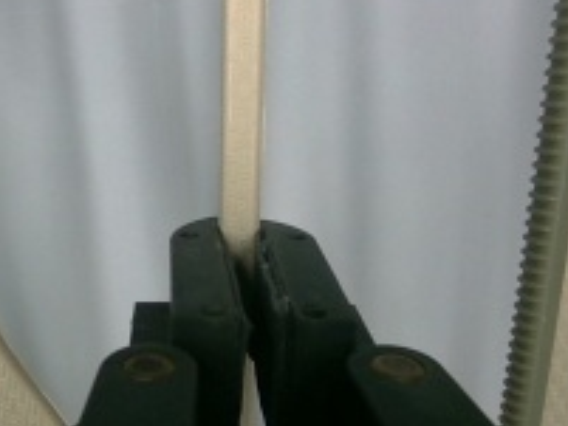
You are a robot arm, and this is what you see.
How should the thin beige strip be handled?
Grip it gently and avoid bending it.
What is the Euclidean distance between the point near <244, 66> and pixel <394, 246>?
132 mm
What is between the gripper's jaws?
A thin beige strip.
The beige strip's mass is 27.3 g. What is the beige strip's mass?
The beige strip's mass is 27.3 g.
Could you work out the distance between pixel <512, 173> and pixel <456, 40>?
47 mm
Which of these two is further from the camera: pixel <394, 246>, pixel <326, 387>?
pixel <394, 246>
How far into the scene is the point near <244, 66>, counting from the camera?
94 mm
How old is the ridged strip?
The photo can't show how old the ridged strip is.
